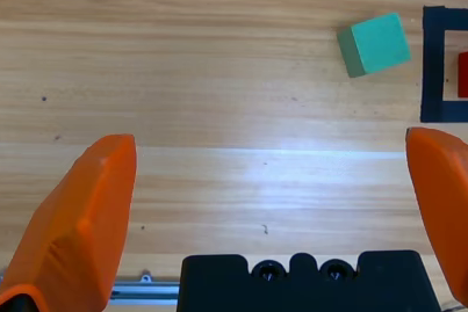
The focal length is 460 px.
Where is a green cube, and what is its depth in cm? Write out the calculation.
Position in the image: (373, 44)
Edge pixels: (343, 55), (404, 36)
Apparent span = √((404 − 343)² + (55 − 36)²) = 64 px
Physical span ≈ 5.0 cm
Depth = focal length × physical span / apparent span = 460 × 5.0 / 64 = 35.9 cm
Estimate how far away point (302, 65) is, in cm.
39.4
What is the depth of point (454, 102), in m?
0.41
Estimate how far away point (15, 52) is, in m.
0.38
